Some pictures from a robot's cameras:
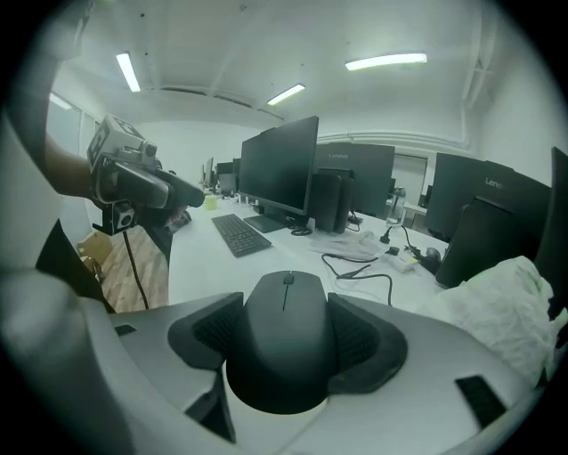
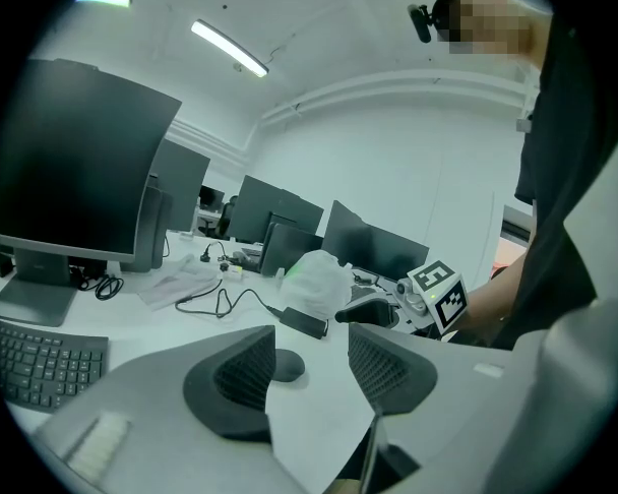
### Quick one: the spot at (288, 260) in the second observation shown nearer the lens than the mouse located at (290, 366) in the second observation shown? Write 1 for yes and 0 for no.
0

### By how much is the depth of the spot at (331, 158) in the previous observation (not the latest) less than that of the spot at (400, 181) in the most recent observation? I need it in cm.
65.9 cm

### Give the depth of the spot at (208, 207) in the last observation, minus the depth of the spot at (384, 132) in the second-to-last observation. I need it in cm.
97.9 cm

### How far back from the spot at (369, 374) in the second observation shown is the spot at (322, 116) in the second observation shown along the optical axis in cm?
207.2 cm

